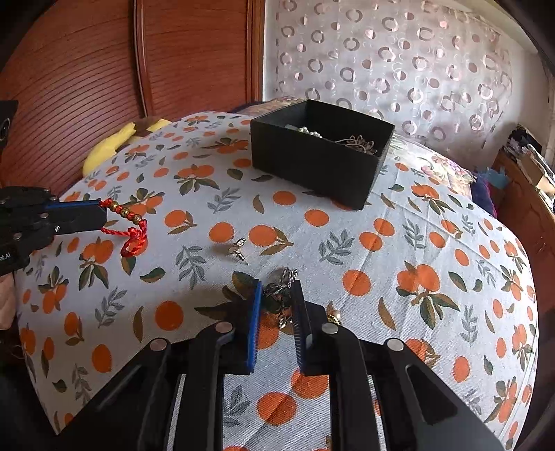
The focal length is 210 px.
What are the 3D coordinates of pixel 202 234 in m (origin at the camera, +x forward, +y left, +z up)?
(0.166, 0.059, 0.000)

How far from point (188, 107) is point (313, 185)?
3.170 ft

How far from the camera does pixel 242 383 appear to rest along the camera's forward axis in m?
0.097

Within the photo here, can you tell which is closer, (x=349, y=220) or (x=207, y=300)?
(x=207, y=300)

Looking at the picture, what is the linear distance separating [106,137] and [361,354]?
3.160 ft

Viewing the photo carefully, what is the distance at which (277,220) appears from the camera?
17.7cm

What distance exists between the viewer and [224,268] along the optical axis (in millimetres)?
146

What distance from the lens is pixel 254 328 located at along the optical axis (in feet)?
0.266

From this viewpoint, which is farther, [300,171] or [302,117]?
[302,117]

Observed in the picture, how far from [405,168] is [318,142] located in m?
0.166

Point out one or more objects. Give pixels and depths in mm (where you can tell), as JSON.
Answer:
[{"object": "green stone", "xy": [278, 295], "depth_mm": 133}, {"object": "wooden headboard wall", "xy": [104, 87]}, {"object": "small earring", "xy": [238, 248], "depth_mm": 149}]

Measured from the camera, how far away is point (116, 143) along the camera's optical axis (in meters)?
0.408

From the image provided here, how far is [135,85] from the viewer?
1.836ft

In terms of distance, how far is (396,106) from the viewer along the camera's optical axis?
1.434 meters

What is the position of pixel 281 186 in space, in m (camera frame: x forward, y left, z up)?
(0.208, -0.005, 0.047)

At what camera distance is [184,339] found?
0.111m

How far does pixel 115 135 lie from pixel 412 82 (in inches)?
81.15

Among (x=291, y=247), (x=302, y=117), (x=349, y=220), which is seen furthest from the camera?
(x=302, y=117)
